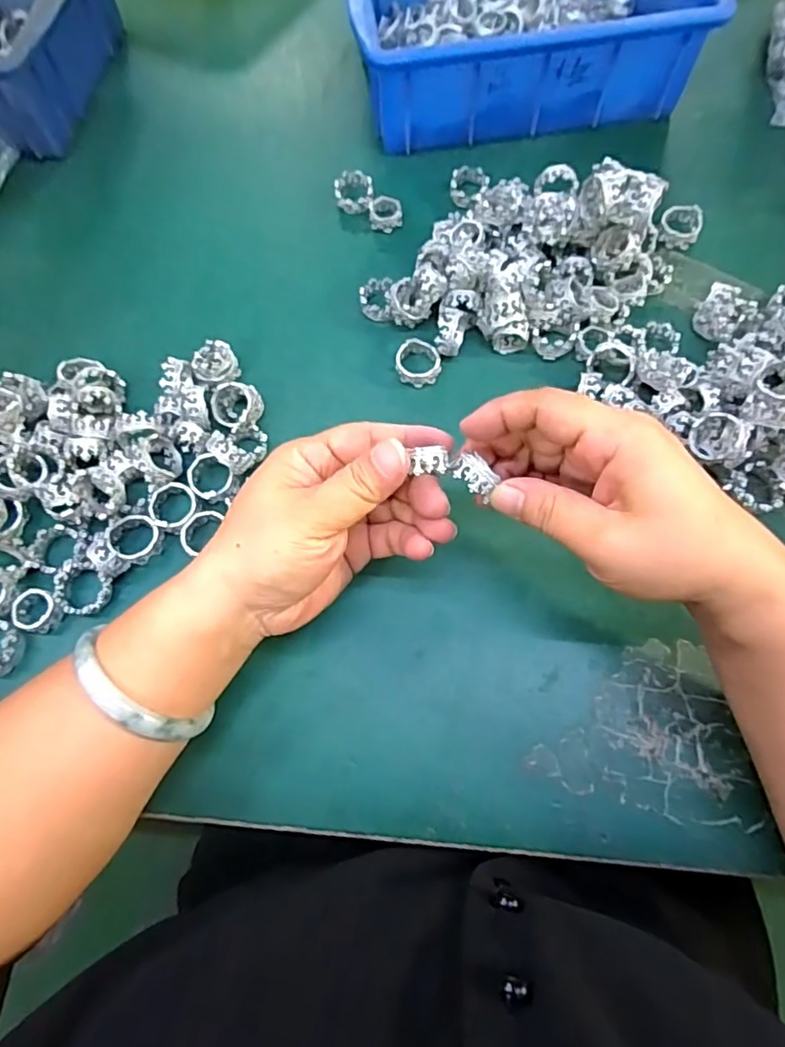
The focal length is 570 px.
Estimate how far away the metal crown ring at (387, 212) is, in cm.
40.0
